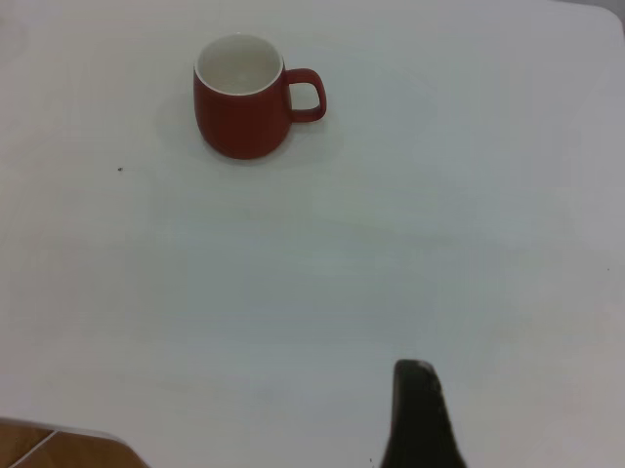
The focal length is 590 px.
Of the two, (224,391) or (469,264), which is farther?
(469,264)

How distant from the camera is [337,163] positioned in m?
0.56

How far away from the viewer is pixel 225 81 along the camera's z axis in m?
0.55

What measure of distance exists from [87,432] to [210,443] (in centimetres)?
9.3

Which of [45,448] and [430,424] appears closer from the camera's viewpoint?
[430,424]

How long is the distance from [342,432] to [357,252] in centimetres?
15.3

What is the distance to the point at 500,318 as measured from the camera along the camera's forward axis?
491 mm

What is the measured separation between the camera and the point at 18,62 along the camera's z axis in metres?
0.62

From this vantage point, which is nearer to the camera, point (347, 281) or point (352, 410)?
point (352, 410)

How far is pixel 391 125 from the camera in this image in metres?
0.58

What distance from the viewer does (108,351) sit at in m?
0.48

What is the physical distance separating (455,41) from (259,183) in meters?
0.27

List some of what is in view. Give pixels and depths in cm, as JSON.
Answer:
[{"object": "red cup", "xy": [241, 100], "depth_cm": 49.8}]

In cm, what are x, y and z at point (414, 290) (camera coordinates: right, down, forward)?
(9.1, 4.3, 50.2)

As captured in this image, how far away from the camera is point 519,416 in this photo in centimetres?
45.4

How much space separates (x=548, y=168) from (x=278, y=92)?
10.28 inches

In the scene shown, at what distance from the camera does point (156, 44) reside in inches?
24.88

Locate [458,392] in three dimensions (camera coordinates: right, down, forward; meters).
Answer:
(0.117, 0.119, 0.463)
